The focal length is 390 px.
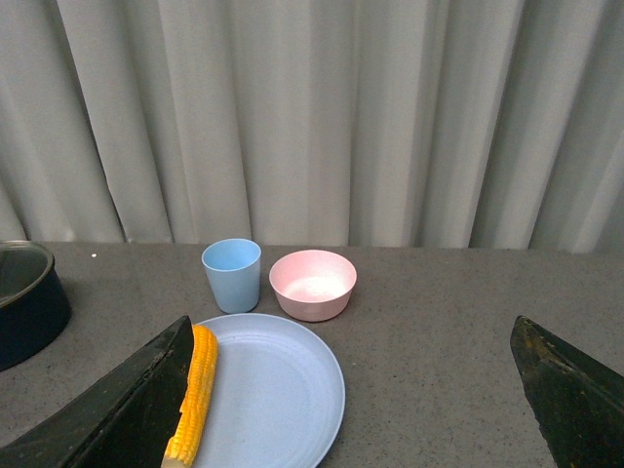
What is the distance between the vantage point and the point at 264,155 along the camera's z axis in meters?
0.616

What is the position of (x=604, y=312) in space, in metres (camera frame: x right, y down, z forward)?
(0.405, 0.103, 0.534)

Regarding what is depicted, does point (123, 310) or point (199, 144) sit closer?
point (123, 310)

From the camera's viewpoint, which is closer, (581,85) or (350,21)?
(350,21)

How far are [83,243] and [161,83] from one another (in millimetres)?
335

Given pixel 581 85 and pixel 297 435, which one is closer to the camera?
pixel 297 435

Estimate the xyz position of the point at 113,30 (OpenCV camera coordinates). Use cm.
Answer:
(-26.5, -27.7, 51.2)

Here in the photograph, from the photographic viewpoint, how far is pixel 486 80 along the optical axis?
21.54 inches

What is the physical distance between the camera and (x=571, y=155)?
2.027 ft

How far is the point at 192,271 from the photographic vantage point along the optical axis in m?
0.623

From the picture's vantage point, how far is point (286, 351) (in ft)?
1.529

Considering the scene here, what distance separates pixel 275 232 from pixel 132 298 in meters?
0.255

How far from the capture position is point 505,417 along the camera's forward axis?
39.6 centimetres

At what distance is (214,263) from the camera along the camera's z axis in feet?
1.768

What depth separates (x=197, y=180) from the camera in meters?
0.622

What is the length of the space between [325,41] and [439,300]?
392 mm

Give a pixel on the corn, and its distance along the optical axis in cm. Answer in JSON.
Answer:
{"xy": [196, 391], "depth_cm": 38.0}

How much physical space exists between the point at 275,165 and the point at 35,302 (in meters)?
0.373
